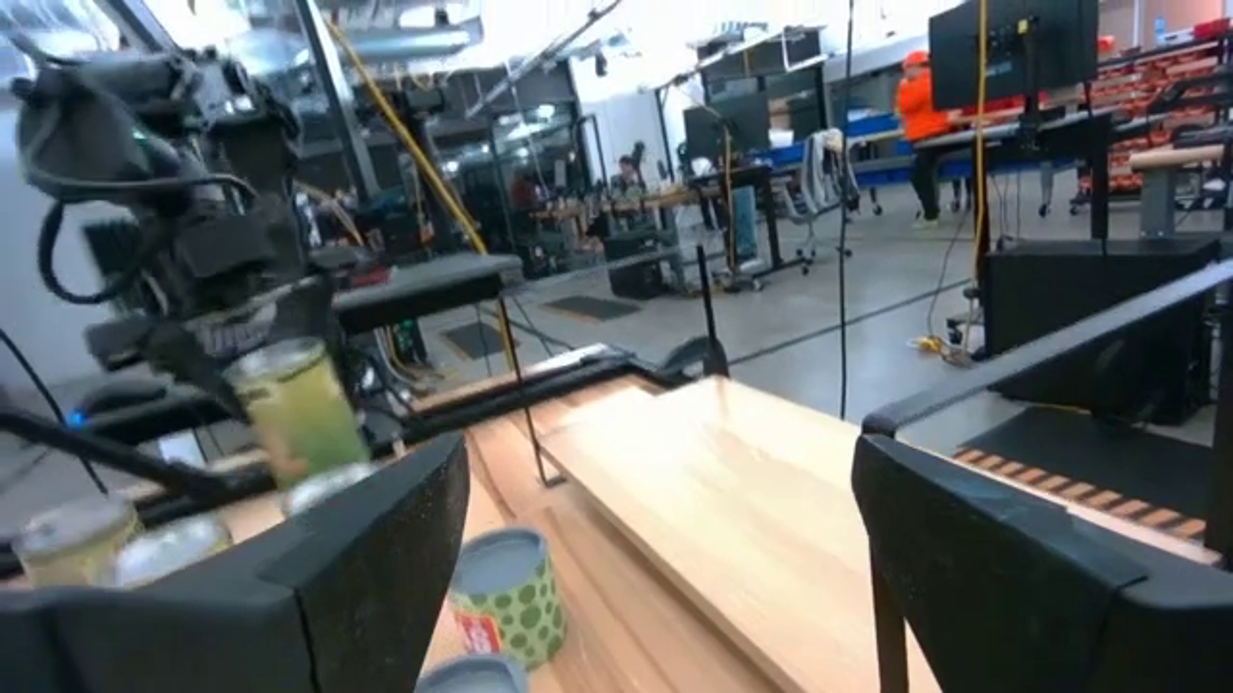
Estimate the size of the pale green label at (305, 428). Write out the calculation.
Physical size ≈ 6.9 cm
Endpoints: (285, 377), (322, 470)
Size in the image = √((322 − 285)² + (470 − 377)²) = 100 px
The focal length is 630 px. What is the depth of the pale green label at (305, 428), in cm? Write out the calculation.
Depth = focal length × physical size ÷ size in the image = 630 × 6.9 ÷ 100 = 43.5 cm
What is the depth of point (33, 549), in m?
0.421
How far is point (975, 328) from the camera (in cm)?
277.6
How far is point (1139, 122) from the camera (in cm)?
230.9
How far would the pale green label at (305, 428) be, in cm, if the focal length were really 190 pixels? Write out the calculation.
Depth = focal length × physical size ÷ size in the image = 190 × 6.9 ÷ 100 = 13.1 cm
